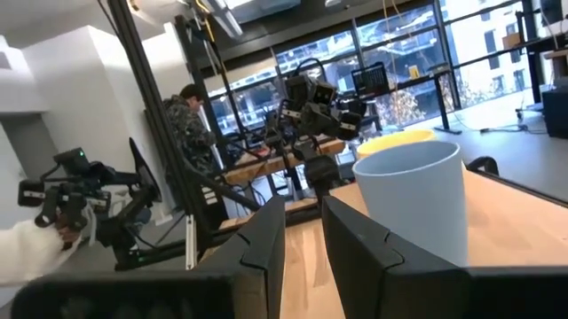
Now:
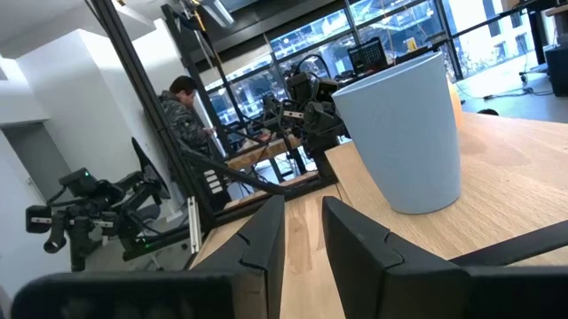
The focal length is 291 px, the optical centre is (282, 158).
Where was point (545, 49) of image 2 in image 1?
[542, 89]
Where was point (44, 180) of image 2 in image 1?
[36, 172]
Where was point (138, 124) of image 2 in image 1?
[137, 125]
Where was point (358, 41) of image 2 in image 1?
[362, 62]
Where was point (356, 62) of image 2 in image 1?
[358, 84]
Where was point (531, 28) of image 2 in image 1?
[529, 67]
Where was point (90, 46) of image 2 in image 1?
[97, 43]
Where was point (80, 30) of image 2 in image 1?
[89, 27]
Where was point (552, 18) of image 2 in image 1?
[550, 61]
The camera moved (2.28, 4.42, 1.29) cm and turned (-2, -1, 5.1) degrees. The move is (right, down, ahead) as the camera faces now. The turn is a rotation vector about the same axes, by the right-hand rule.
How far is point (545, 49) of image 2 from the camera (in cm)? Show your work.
Same point in image 1: (542, 89)
Lens distortion: small
Corrected for the turn = (542, 89) rotated by (2, 1, -5.1) degrees = (546, 53)
Disparity in y = 53 - 49 = 4 px, too small to triangulate
Depth by eye ~ 314.2 cm
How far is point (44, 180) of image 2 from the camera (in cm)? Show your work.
Same point in image 1: (36, 172)
Lens distortion: small
Corrected for the turn = (36, 172) rotated by (2, 1, -5.1) degrees = (47, 183)
Disparity in x = 47 - 44 = 3 px, too small to triangulate
Depth by eye ~ 348.6 cm
